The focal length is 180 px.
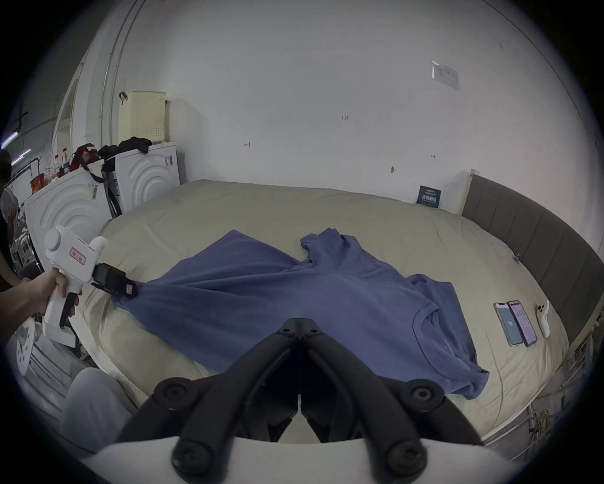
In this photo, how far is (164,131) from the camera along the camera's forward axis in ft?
3.316

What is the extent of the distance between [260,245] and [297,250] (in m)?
0.090

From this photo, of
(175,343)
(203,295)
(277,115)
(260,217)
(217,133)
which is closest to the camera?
(175,343)

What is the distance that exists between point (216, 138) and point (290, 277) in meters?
1.264

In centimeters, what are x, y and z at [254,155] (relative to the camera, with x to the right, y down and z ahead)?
(-32.0, -58.8, 109.3)

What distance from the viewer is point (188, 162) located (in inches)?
47.12

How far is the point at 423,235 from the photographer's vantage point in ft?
1.828

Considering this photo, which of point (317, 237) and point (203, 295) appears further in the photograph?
point (317, 237)

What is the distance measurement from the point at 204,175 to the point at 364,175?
119.5cm

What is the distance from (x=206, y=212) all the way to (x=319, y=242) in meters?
0.476

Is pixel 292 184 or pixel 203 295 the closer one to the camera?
pixel 203 295

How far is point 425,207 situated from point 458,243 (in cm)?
50.0

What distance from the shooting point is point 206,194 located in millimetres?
835

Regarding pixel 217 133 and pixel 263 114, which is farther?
pixel 217 133

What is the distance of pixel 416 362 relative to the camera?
0.193 m

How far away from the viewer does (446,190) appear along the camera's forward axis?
36.75 inches

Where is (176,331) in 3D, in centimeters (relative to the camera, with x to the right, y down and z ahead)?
(-19.8, 13.9, 21.3)

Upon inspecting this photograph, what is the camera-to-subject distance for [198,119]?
100.6 centimetres

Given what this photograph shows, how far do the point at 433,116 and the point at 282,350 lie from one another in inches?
53.25

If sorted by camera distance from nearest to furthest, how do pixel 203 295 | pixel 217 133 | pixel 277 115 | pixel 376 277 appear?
pixel 203 295
pixel 376 277
pixel 277 115
pixel 217 133

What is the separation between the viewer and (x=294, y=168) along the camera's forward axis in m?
1.093

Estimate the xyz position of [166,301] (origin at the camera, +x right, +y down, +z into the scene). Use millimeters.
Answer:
(-246, 107, 252)

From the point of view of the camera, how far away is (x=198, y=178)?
4.098ft
